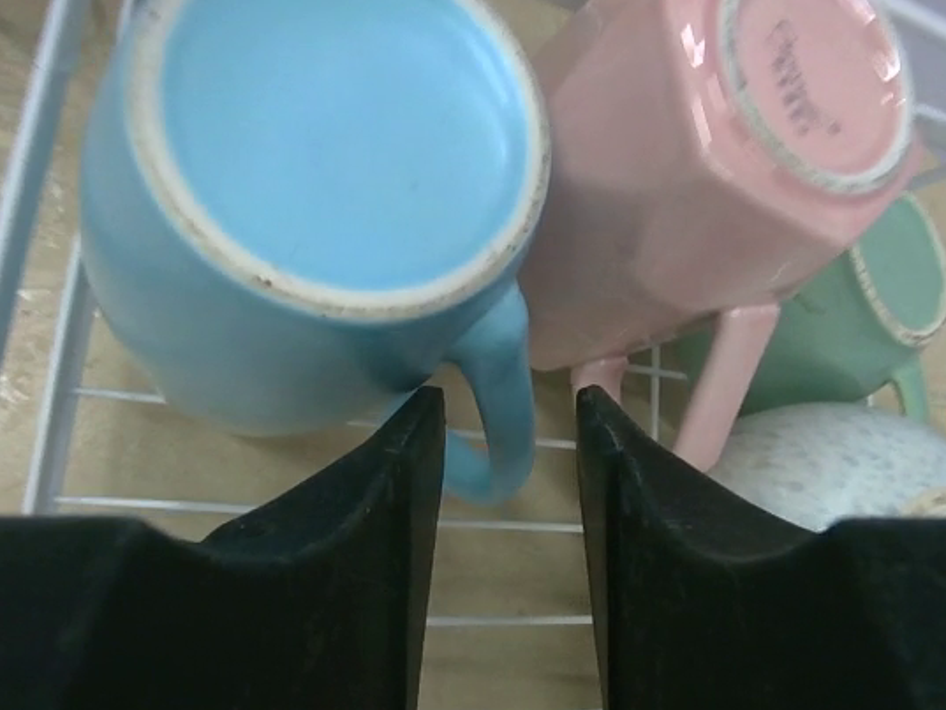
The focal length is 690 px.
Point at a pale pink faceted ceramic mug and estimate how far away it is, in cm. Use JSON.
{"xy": [728, 92], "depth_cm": 11.5}
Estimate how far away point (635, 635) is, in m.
0.08
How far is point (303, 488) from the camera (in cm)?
9.2
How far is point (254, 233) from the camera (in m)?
0.09
